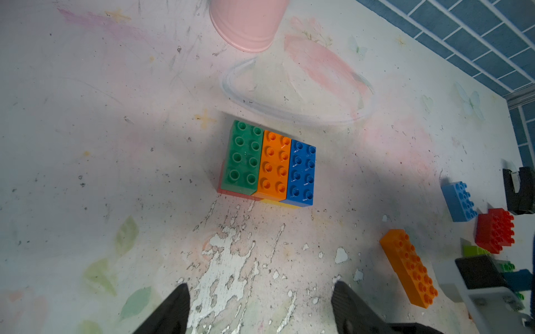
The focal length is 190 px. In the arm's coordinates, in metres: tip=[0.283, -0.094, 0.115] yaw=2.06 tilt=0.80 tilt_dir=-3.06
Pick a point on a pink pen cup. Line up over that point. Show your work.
Pink pen cup: at (246, 26)
Spot straight below the gripper: (221, 256)
Error right in the picture ≈ 0.010 m
Error up in the picture ≈ 0.246 m
Picture right, in the arm's axes = (cos(yaw), sin(yaw)) = (cos(2.06), sin(2.06)) = (-0.470, 0.883)
Picture up, in the arm's axes = (-sin(yaw), cos(yaw)) = (-0.883, -0.470)
Move = error right * picture right + error up * picture up = 0.010 * (-0.470, 0.883) + 0.246 * (-0.883, -0.470) = (-0.222, -0.107) m
Target = tip + move = (0.283, -0.094) + (-0.222, -0.107) = (0.061, -0.201) m
Length of the move = sqrt((-0.222)^2 + (-0.107)^2) = 0.246 m
Lined up already (within 0.02 m)? 0.246 >= 0.02, so no
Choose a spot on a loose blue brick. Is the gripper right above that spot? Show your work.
Loose blue brick: at (459, 201)
Spot straight below the gripper: (221, 256)
Error right in the picture ≈ 0.404 m
Error up in the picture ≈ 0.070 m
Picture right, in the arm's axes = (cos(yaw), sin(yaw)) = (cos(2.06), sin(2.06)) = (-0.470, 0.883)
Picture up, in the arm's axes = (-sin(yaw), cos(yaw)) = (-0.883, -0.470)
Move = error right * picture right + error up * picture up = 0.404 * (-0.470, 0.883) + 0.070 * (-0.883, -0.470) = (-0.252, 0.324) m
Target = tip + move = (0.283, -0.094) + (-0.252, 0.324) = (0.031, 0.230) m
Length of the move = sqrt((-0.252)^2 + 0.324^2) = 0.410 m
Lined up (within 0.02 m)? 0.410 >= 0.02, so no
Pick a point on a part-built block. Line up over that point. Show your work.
Part-built block: at (272, 164)
Spot straight below the gripper: (221, 256)
Error right in the picture ≈ 0.040 m
Error up in the picture ≈ 0.085 m
Picture right, in the arm's axes = (cos(yaw), sin(yaw)) = (cos(2.06), sin(2.06)) = (-0.470, 0.883)
Picture up, in the arm's axes = (-sin(yaw), cos(yaw)) = (-0.883, -0.470)
Move = error right * picture right + error up * picture up = 0.040 * (-0.470, 0.883) + 0.085 * (-0.883, -0.470) = (-0.094, -0.005) m
Target = tip + move = (0.283, -0.094) + (-0.094, -0.005) = (0.189, -0.099) m
Length of the move = sqrt((-0.094)^2 + (-0.005)^2) = 0.094 m
Lined up already (within 0.02 m)? 0.094 >= 0.02, so no
